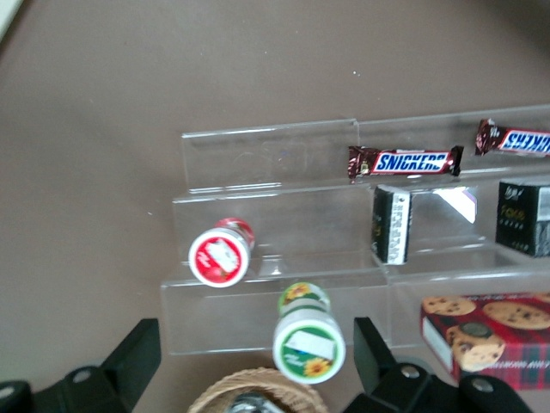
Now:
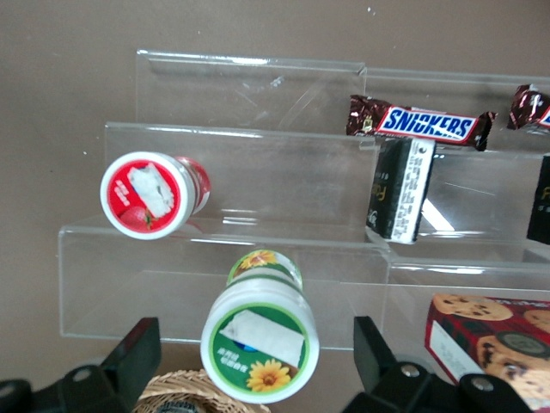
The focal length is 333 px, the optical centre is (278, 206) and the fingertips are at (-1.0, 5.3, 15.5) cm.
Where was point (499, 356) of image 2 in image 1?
[458, 339]
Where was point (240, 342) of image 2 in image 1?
[297, 349]
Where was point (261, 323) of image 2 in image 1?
[308, 337]
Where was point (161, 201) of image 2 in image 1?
[229, 262]
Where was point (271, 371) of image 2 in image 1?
[317, 364]
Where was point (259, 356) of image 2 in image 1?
[309, 356]
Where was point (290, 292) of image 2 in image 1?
[322, 316]
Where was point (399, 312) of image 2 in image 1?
[401, 311]
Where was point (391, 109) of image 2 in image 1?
[381, 155]
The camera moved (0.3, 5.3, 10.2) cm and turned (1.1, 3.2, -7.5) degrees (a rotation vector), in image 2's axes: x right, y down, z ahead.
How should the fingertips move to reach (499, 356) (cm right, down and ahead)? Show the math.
In image 1: (458, 339)
Lens distortion: small
Without the rotation = (458, 339) rotated by (-1.1, -3.2, 7.5) degrees = (417, 364)
Disparity in x = 417 - 499 = -82 px
Pixels from centre = 417 - 278 = 139 px
Depth = (focal length * move right - pixels from centre * move ahead) / disparity = (333 * 0.3 - 139 * 10.2) / (-82) = (99.9 - 1417.8) / (-82) = -1317.9 / (-82) = 16.1 cm
Right of the camera ≈ 10.8 cm
Down from the camera ≈ 7.4 cm
From the fingertips = (right, down, depth) - fingertips = (10.8, 7.4, 16.1) - (-1.0, 5.3, 15.5) = (11.8, 2.1, 0.6) cm
Between the fingers? no
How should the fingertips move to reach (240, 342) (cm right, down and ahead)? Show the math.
In image 1: (297, 349)
Lens distortion: small
Without the rotation = (297, 349) rotated by (-1.1, -3.2, 7.5) degrees = (259, 357)
Disparity in x = 259 - 240 = 19 px
Pixels from centre = 259 - 278 = -19 px
Depth = (focal length * move right - pixels from centre * move ahead) / disparity = (333 * 0.3 - (-19) * 10.2) / 19 = (99.9 - (-193.8)) / 19 = 293.7 / 19 = 15.5 cm
Right of the camera = (x - centre x) * depth / focal length = (240 - 278) * 15.5 / 333 = -1.8 cm
Down from the camera = (y - centre y) * depth / focal length = (342 - 206) * 15.5 / 333 = 6.3 cm
From the fingertips = (right, down, depth) - fingertips = (-1.8, 6.3, 15.5) - (-1.0, 5.3, 15.5) = (-0.8, 1.0, 0.0) cm
Between the fingers? yes
